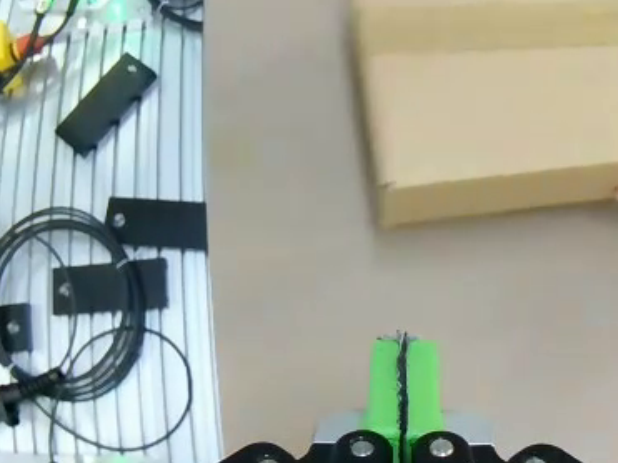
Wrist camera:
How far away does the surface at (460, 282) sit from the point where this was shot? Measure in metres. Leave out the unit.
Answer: 0.533
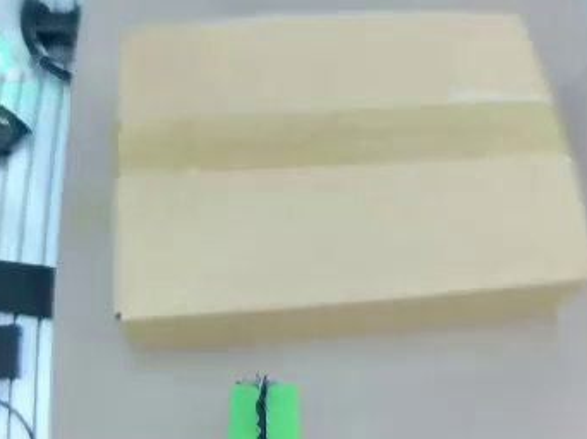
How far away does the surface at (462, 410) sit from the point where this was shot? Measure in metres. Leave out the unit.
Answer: 0.481
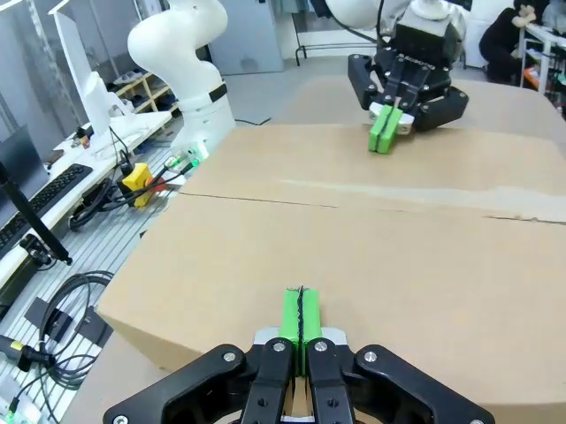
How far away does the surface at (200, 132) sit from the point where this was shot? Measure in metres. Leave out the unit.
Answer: 0.674
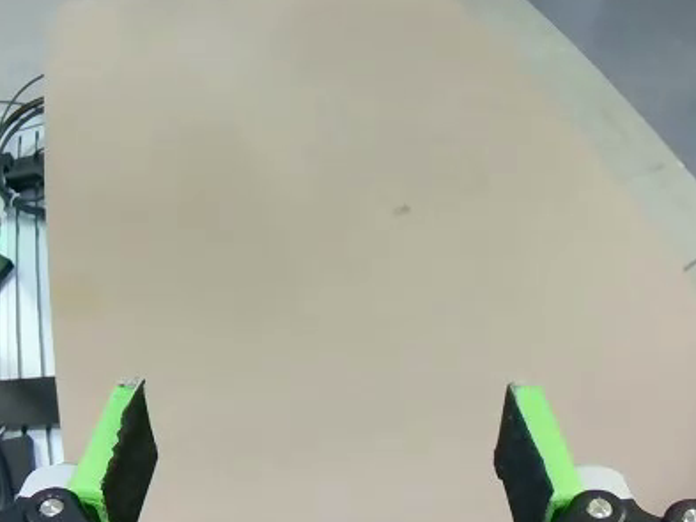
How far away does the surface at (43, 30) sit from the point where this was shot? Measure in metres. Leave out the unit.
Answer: 2.365
